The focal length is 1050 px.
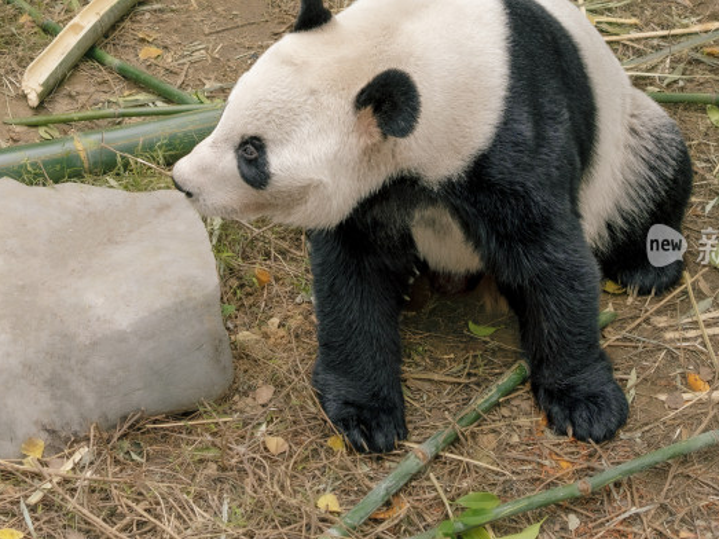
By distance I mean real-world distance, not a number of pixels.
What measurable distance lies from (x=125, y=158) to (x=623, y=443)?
9.12ft

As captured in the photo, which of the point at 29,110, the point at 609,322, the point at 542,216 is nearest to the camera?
the point at 542,216

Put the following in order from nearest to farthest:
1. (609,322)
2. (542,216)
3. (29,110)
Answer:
(542,216)
(609,322)
(29,110)

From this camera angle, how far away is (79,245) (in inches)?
173

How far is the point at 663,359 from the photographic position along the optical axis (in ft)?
14.5

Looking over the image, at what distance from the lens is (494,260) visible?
3.79 metres

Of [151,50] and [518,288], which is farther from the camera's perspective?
[151,50]

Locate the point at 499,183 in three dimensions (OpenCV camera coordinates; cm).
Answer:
(48, -30, 357)

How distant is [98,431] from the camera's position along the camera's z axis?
160 inches

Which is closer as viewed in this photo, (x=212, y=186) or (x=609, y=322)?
(x=212, y=186)

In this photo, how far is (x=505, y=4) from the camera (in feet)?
12.3

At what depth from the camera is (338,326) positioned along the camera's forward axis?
4107 mm

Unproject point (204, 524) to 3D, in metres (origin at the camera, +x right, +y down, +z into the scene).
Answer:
(-0.56, 0.92, 3.82)

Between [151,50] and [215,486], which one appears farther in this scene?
[151,50]

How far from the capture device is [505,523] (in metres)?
3.78

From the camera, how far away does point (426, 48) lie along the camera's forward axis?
3.53 m

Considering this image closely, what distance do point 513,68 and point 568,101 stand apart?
1.18 feet

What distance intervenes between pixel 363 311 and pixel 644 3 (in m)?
3.29

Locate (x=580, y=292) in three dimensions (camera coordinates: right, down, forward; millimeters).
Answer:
(819, 84, 3842)

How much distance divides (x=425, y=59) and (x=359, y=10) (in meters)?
0.36

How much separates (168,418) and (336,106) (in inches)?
60.6

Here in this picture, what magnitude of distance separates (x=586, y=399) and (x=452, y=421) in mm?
529

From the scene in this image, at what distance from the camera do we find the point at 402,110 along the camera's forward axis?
11.0ft
